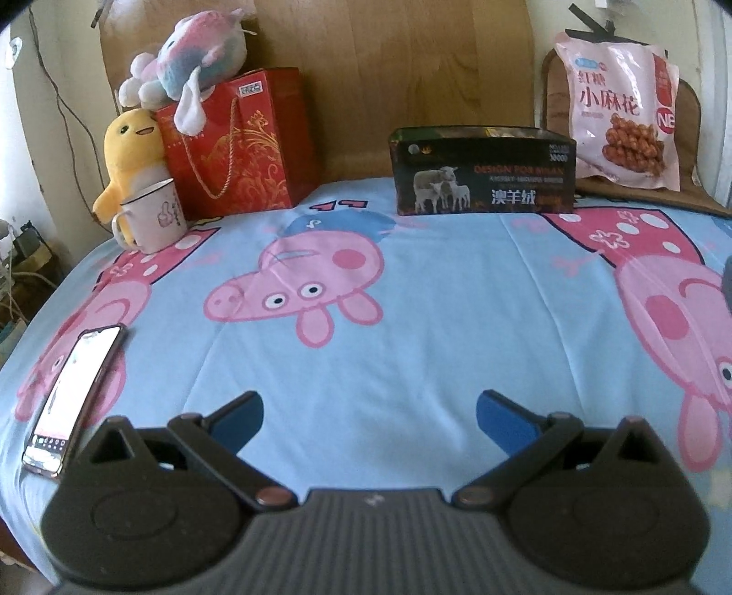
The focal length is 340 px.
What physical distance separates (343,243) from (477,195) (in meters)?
0.147

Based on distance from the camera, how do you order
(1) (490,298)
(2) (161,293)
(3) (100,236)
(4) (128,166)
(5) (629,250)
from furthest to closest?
(3) (100,236)
(4) (128,166)
(2) (161,293)
(5) (629,250)
(1) (490,298)

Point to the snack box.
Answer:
(483, 171)

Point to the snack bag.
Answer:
(620, 112)

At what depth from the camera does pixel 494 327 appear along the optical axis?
205 mm

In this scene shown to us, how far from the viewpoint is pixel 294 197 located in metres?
0.431

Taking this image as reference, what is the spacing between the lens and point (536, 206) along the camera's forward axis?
32.1 centimetres

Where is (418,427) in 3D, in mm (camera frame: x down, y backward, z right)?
(56, -162, 22)

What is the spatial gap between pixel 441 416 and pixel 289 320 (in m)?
0.128

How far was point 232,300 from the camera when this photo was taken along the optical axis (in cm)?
26.6

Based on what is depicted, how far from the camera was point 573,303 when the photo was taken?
0.685 ft

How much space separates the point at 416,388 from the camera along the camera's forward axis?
180mm

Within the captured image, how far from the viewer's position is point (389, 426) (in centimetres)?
16.5

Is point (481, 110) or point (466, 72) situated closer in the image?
point (466, 72)

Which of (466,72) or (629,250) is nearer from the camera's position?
(629,250)

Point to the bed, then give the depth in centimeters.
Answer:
[434,329], 21.1 centimeters

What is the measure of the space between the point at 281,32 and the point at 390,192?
0.316 metres

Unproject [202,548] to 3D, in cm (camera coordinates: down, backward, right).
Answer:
(3.8, -4.1, -2.8)

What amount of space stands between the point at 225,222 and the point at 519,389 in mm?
418

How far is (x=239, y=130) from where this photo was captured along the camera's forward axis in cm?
36.8
